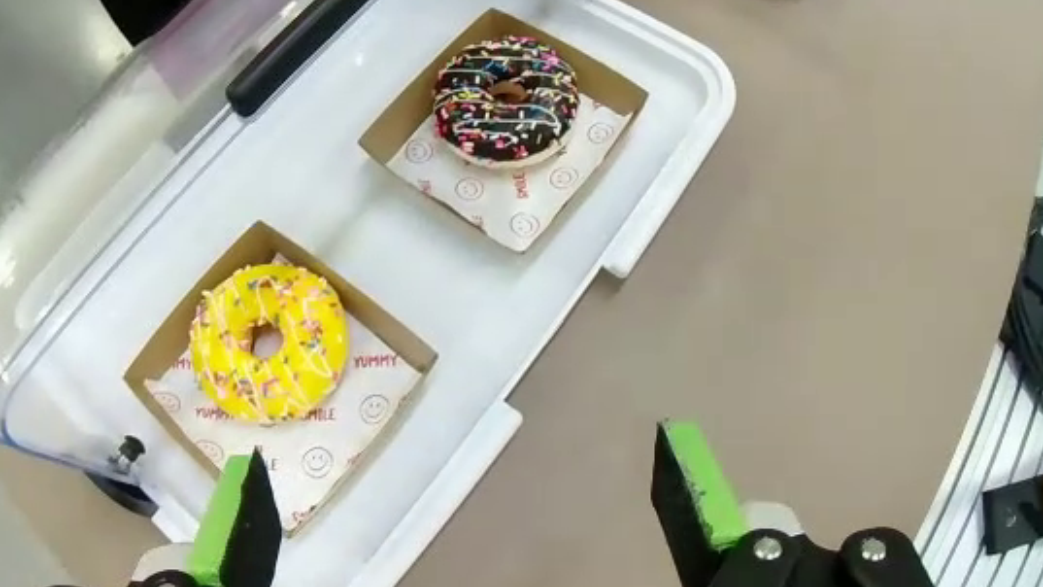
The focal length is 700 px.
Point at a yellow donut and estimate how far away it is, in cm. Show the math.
Location: (259, 391)
Endpoints: (269, 265), (269, 424)
Size in pixels = 424 - 265 = 159 px
Actual size: about 9.2 cm
Distance from the camera = focal length * actual size / size in pixels = 700 * 9.2 / 159 = 40.5 cm
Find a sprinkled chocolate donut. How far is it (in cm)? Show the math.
Location: (505, 96)
Endpoints: (434, 102), (577, 102)
Size in pixels = 577 - 434 = 143 px
Actual size: about 9.0 cm
Distance from the camera = focal length * actual size / size in pixels = 700 * 9.0 / 143 = 44.1 cm
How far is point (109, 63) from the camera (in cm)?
177.7
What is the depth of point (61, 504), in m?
0.388
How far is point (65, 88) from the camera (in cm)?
176.6
